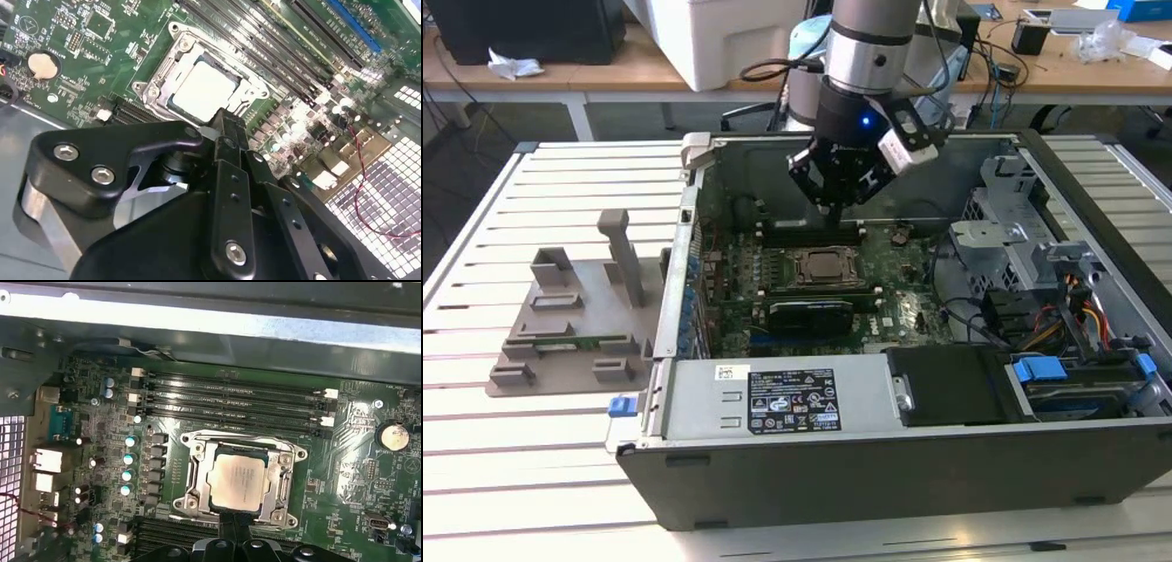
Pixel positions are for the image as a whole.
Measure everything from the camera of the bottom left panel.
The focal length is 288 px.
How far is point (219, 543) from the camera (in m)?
0.118
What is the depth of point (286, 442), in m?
0.228
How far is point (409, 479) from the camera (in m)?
0.223
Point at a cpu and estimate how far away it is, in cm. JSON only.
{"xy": [237, 480], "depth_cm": 23.0}
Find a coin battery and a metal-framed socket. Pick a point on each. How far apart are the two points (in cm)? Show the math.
Coin battery: pixel (393, 434), depth ≈ 21.8 cm
Metal-framed socket: pixel (191, 476), depth ≈ 23.8 cm
Offset in the image plane ≈ 16.0 cm
Depth offset = 23.8 - 21.8 = 2.0 cm
Straight-line distance = √(offset in the image plane² + depth offset²) = √(16.0² + 2.0²) = 16.1 cm
